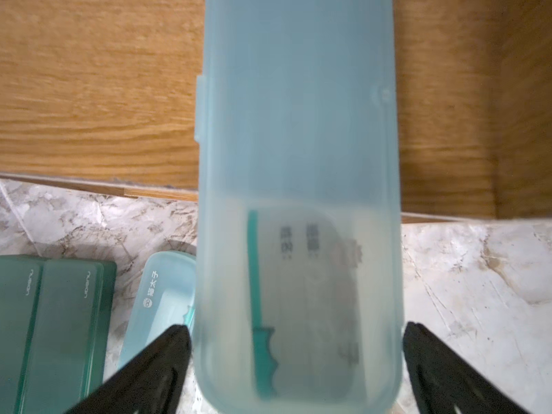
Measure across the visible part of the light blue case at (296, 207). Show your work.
Actual span: about 7.5 cm
Edges: (199, 207), (399, 207)
Apparent span = 399 - 199 = 200 px
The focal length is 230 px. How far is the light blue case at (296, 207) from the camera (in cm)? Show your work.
Distance = focal length * actual span / apparent span = 230 * 7.5 / 200 = 8.6 cm
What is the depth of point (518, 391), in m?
0.240
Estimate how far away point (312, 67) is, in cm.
9.0
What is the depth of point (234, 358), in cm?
8.1
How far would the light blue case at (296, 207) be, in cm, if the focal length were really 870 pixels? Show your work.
Distance = focal length * actual span / apparent span = 870 * 7.5 / 200 = 32.6 cm
